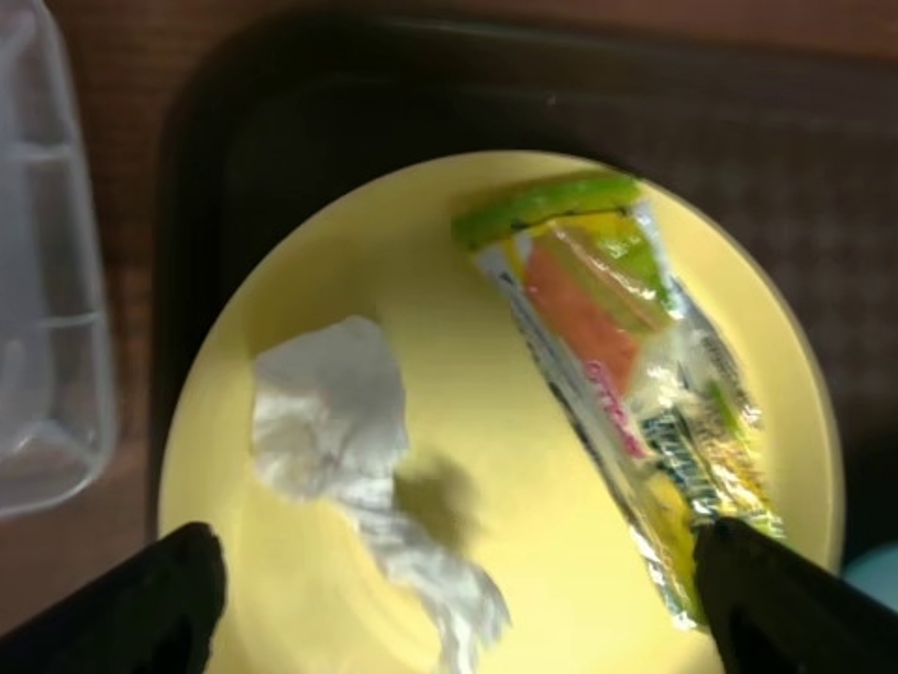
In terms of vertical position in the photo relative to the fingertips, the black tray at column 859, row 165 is further up.
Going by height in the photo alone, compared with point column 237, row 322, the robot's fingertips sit lower.
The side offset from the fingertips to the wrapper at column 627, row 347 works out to 51 millimeters to the right.
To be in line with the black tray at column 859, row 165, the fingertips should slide 144 millimeters to the right.
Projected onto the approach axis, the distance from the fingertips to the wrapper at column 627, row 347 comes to 87 millimeters.
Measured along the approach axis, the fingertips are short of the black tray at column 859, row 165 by 149 millimeters.
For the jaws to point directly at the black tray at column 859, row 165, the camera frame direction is up.
